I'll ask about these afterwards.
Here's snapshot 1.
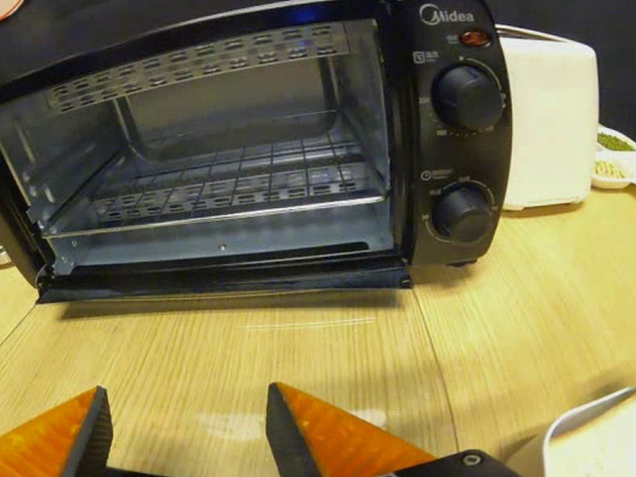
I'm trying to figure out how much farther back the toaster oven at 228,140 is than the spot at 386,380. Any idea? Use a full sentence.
The toaster oven at 228,140 sits deeper in the scene than the spot at 386,380, by 8.0 in.
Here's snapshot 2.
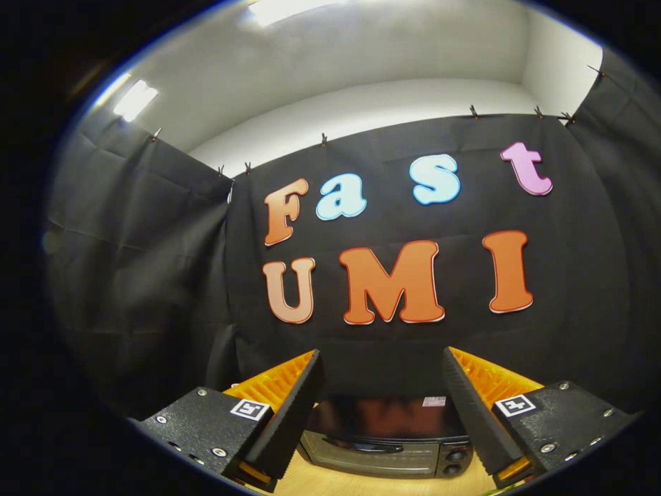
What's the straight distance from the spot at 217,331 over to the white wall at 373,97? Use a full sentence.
The white wall at 373,97 lies at a distance from the spot at 217,331 of about 91.3 in.
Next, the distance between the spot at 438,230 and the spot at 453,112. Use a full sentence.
The actual distance between the spot at 438,230 and the spot at 453,112 is close to 33.3 in.
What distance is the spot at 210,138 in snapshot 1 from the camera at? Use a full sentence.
The photo places the spot at 210,138 in snapshot 1 at a depth of 16.4 in.
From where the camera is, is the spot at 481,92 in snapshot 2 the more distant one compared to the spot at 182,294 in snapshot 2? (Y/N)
Y
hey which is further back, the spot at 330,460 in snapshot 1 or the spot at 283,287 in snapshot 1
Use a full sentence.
As for the spot at 330,460 in snapshot 1 and the spot at 283,287 in snapshot 1, the farther away is the spot at 283,287 in snapshot 1.
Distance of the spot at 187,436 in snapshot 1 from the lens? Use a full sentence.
The spot at 187,436 in snapshot 1 sits 7.2 in from the camera.
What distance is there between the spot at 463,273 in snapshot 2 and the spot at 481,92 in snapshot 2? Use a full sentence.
The segment joining the spot at 463,273 in snapshot 2 and the spot at 481,92 in snapshot 2 has a length of 81.1 in.
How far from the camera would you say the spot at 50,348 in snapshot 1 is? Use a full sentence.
The depth of the spot at 50,348 in snapshot 1 is 9.1 in.
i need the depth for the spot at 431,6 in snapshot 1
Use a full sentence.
The spot at 431,6 in snapshot 1 lies at roughly 6.0 in from the camera.
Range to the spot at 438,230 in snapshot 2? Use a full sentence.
The spot at 438,230 in snapshot 2 sits 27.7 in from the camera.
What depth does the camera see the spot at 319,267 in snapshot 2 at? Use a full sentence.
The camera's distance to the spot at 319,267 in snapshot 2 comes out to 34.8 in.
